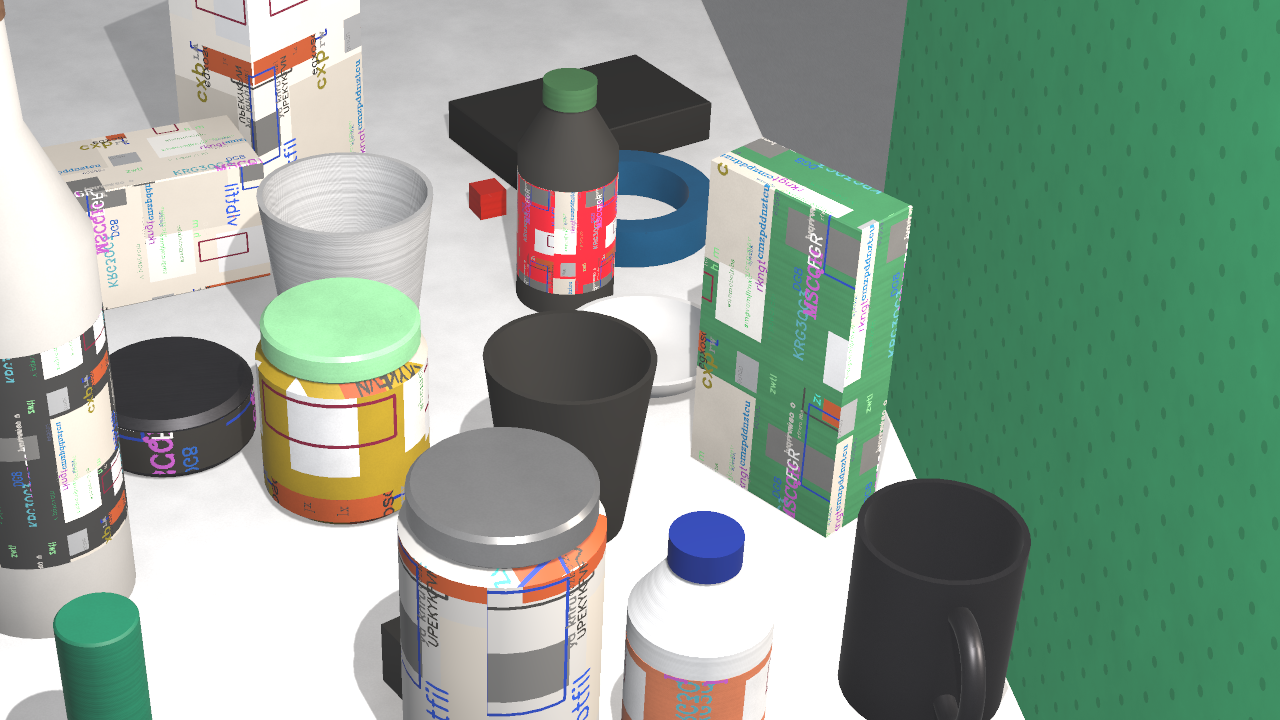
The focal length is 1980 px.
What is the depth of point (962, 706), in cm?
80.6
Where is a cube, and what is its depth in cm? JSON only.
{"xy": [487, 198], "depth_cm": 122.6}
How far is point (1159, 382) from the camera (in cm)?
149.6
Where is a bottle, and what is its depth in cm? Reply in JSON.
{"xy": [698, 629], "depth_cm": 77.3}
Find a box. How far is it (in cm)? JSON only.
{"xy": [169, 208], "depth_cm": 111.1}
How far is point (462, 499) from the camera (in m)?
0.76
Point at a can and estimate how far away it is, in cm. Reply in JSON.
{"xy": [181, 405], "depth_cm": 98.9}
